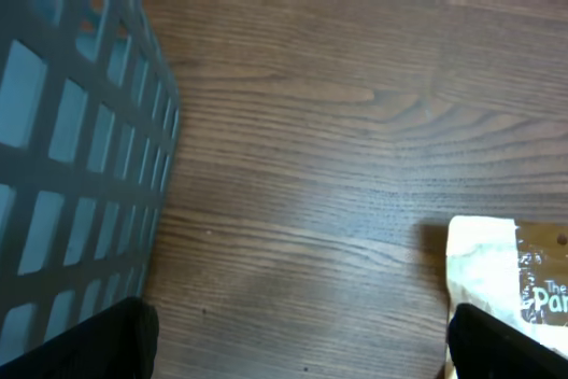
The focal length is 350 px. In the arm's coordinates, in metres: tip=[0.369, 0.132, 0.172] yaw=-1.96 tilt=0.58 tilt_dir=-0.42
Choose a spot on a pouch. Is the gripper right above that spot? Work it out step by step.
Pouch: pixel (541, 281)
Going straight down, the gripper lands at: (294, 266)
Error right in the image ≈ 0.160 m
Error up in the image ≈ -0.005 m
Image right, in the arm's axes = (cos(yaw), sin(yaw)) = (cos(-1.96), sin(-1.96)) = (-0.379, -0.925)
Image up, in the arm's axes = (-sin(yaw), cos(yaw)) = (0.925, -0.379)
Move = error right · image right + error up · image up = 0.160 · (-0.379, -0.925) + (-0.005) · (0.925, -0.379) = (-0.065, -0.146) m
Target = tip + move = (0.369, 0.132) + (-0.065, -0.146) = (0.304, -0.014) m
Distance to move = √((-0.065)² + (-0.146)²) = 0.160 m
Lined up (within 0.02 m)? 0.160 ≥ 0.02, so no
